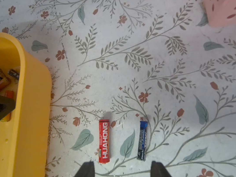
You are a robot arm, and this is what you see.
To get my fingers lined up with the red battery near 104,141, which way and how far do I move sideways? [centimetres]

left 2.2

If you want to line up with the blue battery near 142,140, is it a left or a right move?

right

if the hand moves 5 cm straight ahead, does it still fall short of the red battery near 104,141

yes

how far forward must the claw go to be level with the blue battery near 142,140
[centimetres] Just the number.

6.6

